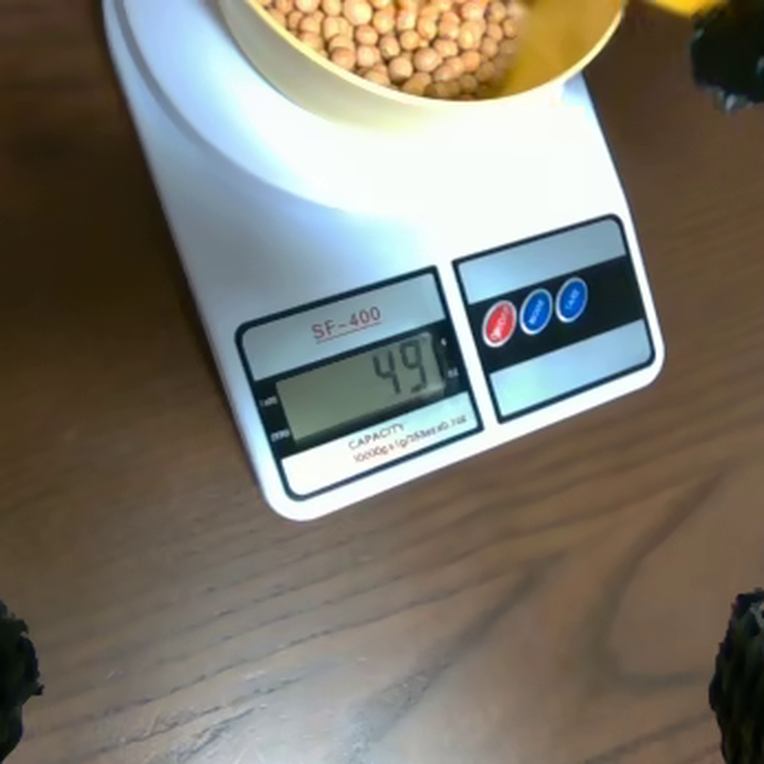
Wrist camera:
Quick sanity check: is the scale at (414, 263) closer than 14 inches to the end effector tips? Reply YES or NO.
YES
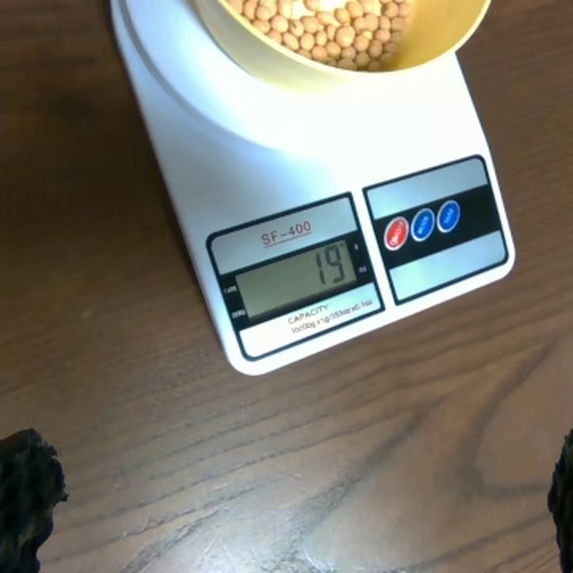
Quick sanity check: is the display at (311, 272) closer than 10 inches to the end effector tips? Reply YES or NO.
YES
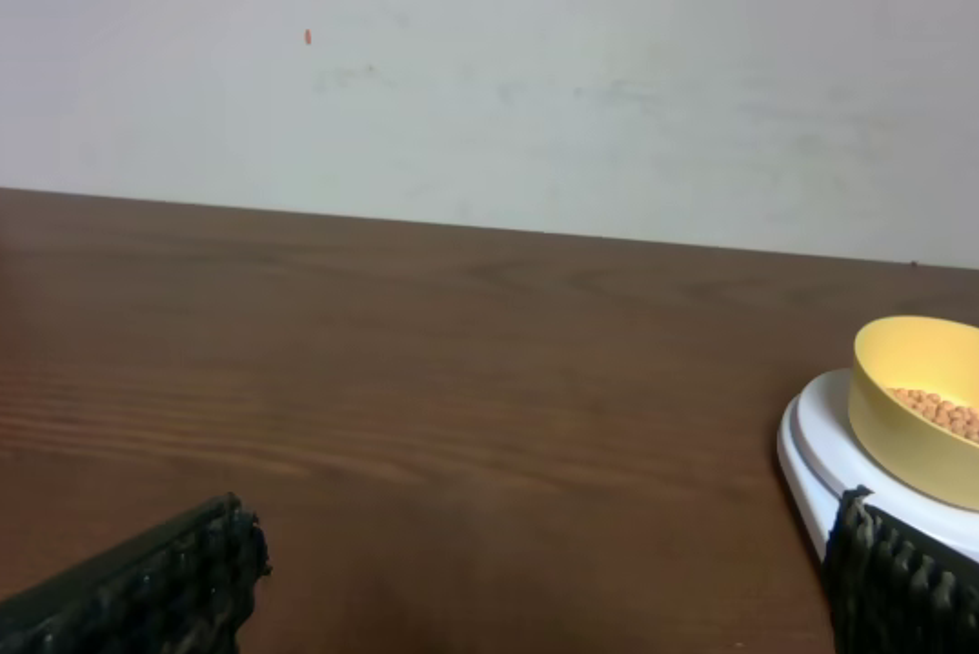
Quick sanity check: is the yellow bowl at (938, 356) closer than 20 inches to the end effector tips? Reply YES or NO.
YES
